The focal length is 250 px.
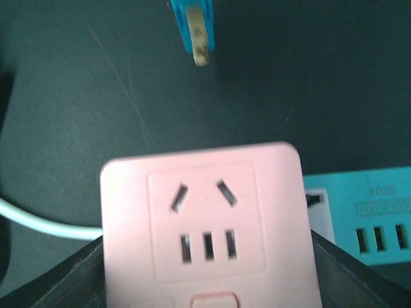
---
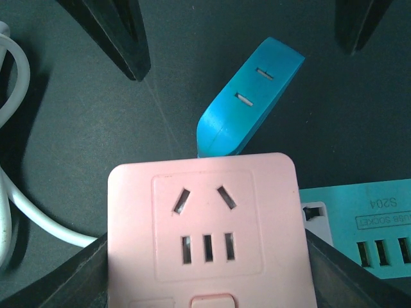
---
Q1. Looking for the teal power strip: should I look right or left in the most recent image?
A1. right

